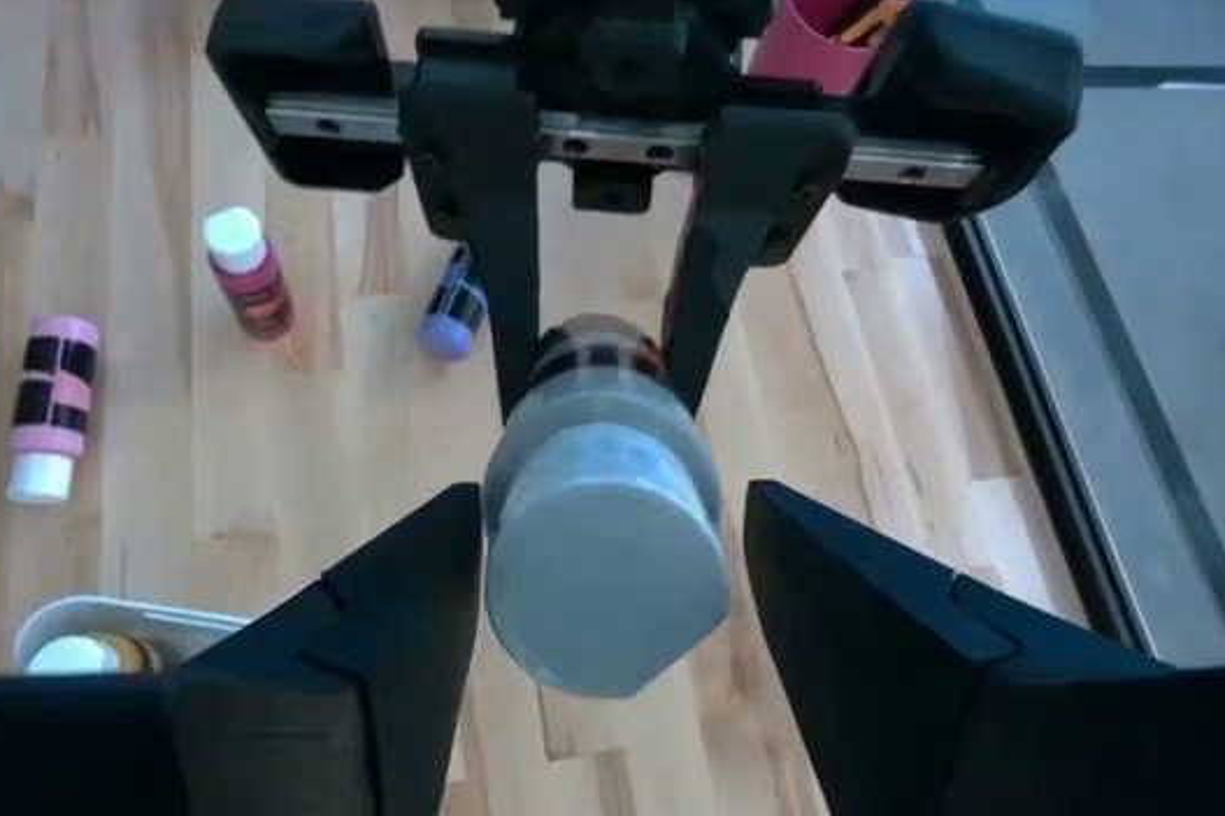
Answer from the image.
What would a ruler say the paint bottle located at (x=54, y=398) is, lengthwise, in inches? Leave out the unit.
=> 4.0
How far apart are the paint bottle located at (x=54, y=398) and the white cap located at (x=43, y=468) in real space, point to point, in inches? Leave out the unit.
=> 1.5
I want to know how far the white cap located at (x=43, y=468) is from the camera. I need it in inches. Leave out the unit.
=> 15.2
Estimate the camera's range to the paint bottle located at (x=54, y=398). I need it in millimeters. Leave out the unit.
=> 395
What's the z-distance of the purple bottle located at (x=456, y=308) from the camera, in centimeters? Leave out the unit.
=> 45.1
